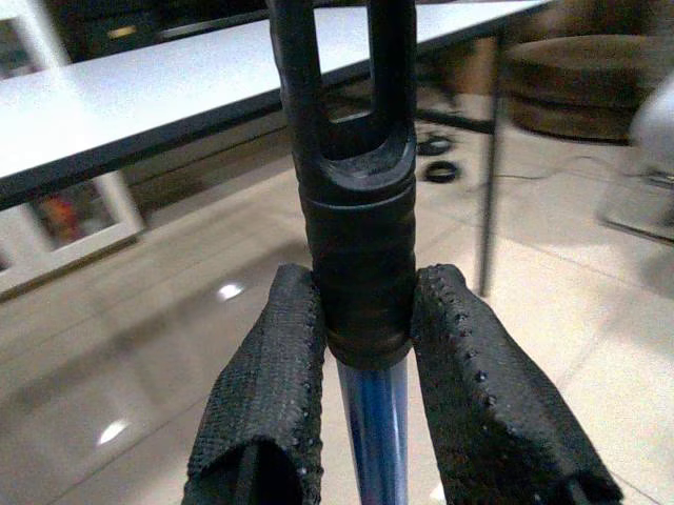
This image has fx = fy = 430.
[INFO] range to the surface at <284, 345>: 68 millimetres.
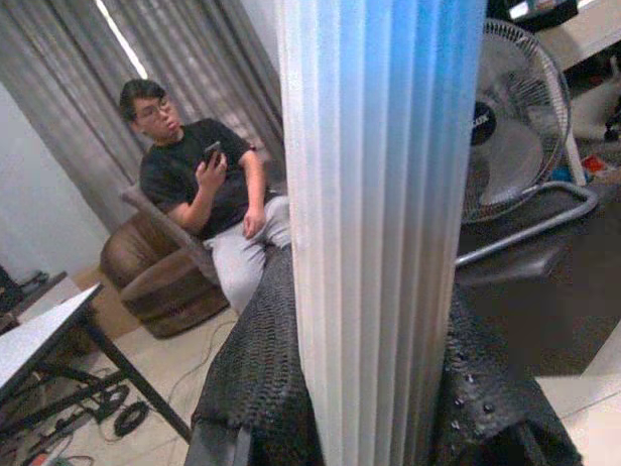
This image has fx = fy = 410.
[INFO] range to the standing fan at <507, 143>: 885 millimetres.
